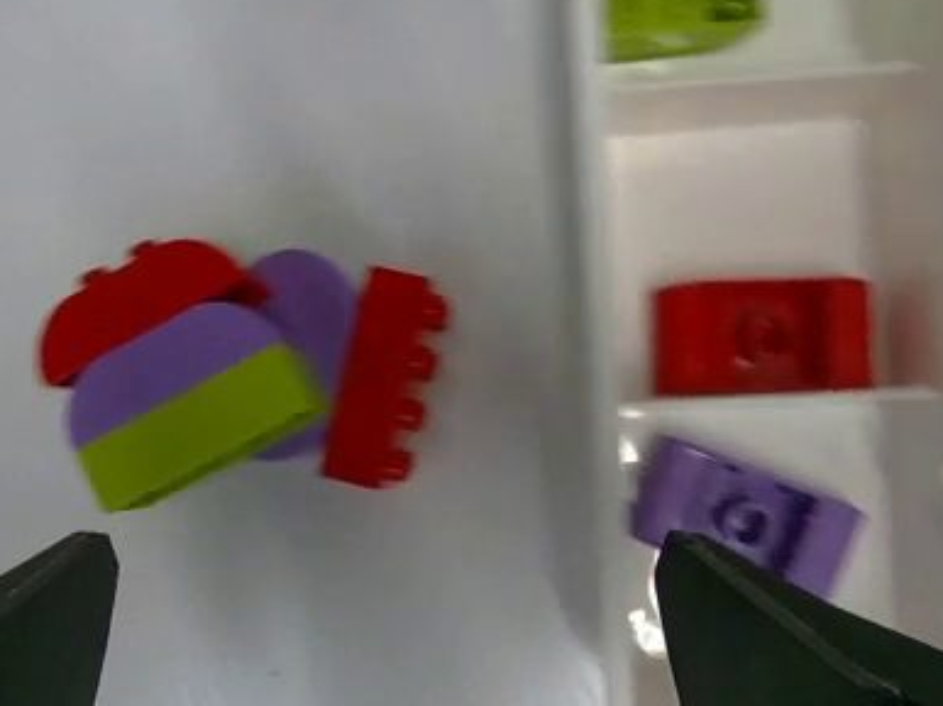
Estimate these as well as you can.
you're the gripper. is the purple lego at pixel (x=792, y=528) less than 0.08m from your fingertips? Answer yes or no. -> no
